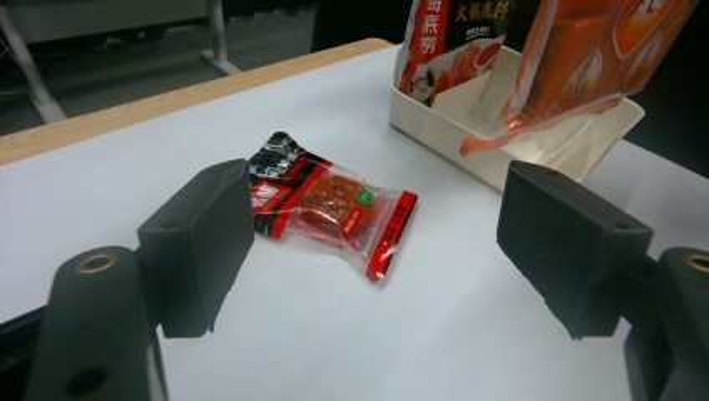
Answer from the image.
Checking the point at column 231, row 54 against the point at column 263, row 177, the one with less depth is the point at column 263, row 177.
Of the point at column 510, row 71 and the point at column 14, row 176, the lower depth value goes to the point at column 14, row 176.
The point at column 233, row 324 has a depth from the camera of 24 cm.
The point at column 112, row 199 appears at a camera distance of 30 cm.
